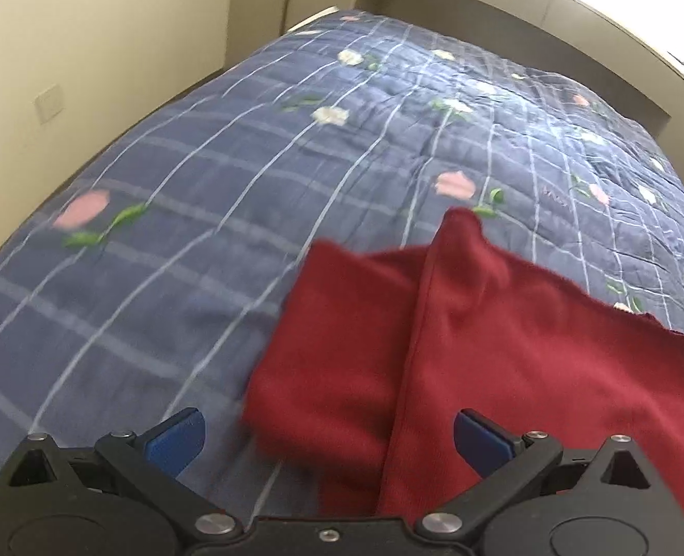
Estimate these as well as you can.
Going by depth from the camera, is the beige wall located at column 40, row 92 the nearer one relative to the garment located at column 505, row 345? Nope
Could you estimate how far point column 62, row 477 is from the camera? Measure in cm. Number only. 6.0
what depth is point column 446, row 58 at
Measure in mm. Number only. 737
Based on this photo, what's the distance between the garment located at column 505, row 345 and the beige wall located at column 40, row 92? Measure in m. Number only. 1.211
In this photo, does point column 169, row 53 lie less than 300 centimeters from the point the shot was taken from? Yep
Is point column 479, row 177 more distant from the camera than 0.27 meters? Yep
